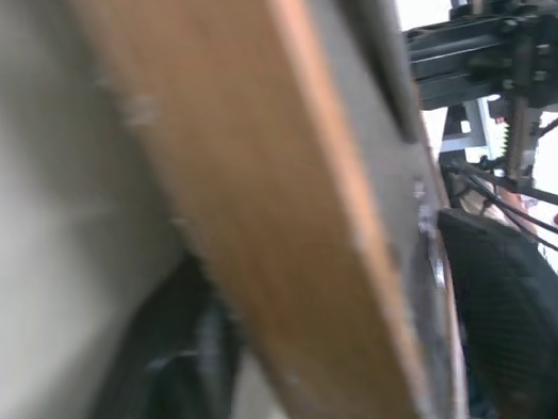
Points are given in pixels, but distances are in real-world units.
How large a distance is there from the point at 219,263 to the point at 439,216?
61 millimetres

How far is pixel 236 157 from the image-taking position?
5.5 centimetres

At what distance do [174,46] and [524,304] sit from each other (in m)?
0.063

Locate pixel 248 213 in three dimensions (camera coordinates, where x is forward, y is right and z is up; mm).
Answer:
(57, -4, -1)

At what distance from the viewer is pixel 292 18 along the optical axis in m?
0.051

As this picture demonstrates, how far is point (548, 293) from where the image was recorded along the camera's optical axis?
0.062 m

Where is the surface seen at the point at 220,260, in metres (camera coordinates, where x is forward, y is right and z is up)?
(0.061, -0.008, -0.007)

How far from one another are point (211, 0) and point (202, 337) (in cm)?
4.6

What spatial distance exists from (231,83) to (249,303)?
31 millimetres

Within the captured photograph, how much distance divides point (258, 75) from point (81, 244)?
4.1 cm

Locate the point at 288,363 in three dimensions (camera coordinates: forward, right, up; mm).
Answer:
(64, 1, -23)

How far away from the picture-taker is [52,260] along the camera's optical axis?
0.221ft

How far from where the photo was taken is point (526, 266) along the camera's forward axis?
0.219 feet

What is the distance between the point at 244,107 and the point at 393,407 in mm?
47

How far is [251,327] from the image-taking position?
6.4 centimetres

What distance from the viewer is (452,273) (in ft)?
0.294

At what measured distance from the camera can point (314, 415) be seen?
6.7cm

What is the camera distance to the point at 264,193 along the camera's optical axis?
0.056 m
